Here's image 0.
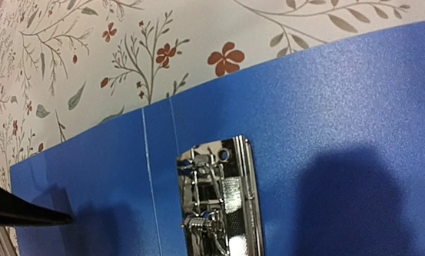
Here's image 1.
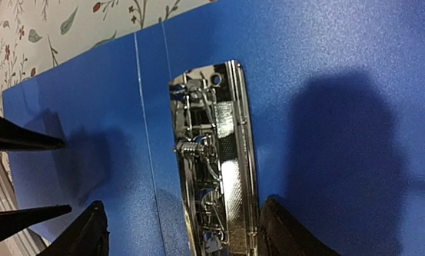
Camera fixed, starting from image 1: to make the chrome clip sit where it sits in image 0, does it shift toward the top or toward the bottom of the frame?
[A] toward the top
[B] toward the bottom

B

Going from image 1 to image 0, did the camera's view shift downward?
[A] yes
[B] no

B

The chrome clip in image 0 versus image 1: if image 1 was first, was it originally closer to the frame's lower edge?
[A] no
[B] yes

A

